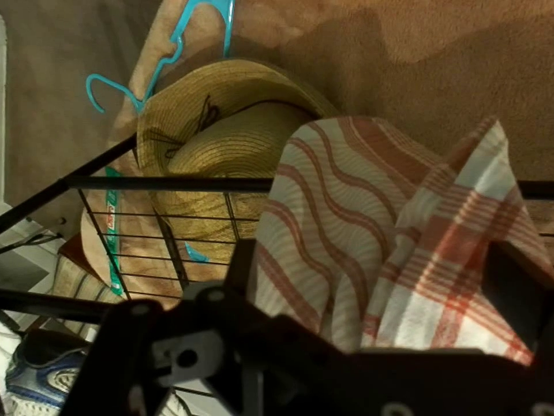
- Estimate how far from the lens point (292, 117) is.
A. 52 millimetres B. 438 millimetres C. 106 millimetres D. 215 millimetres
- B
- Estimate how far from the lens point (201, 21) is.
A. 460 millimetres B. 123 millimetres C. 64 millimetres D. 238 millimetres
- A
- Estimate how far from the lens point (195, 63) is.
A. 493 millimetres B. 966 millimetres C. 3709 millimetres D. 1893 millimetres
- A
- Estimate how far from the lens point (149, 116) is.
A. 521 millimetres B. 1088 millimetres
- A
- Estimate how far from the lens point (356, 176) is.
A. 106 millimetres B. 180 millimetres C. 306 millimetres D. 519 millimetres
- C
